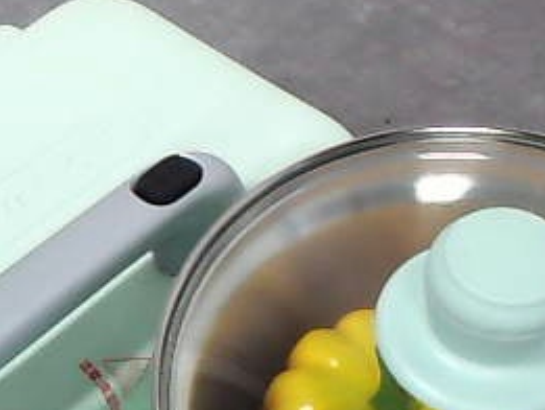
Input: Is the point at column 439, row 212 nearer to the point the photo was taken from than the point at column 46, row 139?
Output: yes
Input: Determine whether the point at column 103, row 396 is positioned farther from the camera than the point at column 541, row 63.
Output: no
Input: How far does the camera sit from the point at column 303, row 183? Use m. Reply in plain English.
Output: The point at column 303, row 183 has a depth from the camera of 0.269 m.
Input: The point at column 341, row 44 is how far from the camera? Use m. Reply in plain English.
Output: The camera is separated from the point at column 341, row 44 by 0.536 m.
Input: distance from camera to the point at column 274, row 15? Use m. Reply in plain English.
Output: In camera coordinates, the point at column 274, row 15 has a depth of 0.555 m.
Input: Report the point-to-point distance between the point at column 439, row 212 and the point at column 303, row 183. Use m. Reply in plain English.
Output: The distance from the point at column 439, row 212 to the point at column 303, row 183 is 0.045 m.
